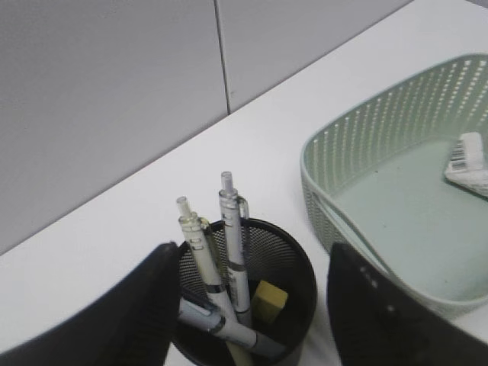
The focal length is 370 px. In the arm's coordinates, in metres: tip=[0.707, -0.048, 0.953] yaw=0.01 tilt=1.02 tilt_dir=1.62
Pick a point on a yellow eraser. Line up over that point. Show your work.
Yellow eraser: at (269, 298)
Where the gripper would land: (261, 360)
Error right in the picture: about 0.005 m
Error up in the picture: about 0.029 m
Picture right, in the arm's axes = (cos(yaw), sin(yaw)) = (cos(0.01), sin(0.01)) = (1.000, 0.010)
Picture up, in the arm's axes = (-sin(yaw), cos(yaw)) = (-0.010, 1.000)
Move = error right * picture right + error up * picture up = 0.005 * (1.000, 0.010) + 0.029 * (-0.010, 1.000) = (0.005, 0.029) m
Goal = tip + move = (0.707, -0.048) + (0.005, 0.029) = (0.712, -0.019) m
Distance to move = sqrt(0.005^2 + 0.029^2) = 0.029 m
Already lined up (within 0.02 m)? 0.029 >= 0.02, so no
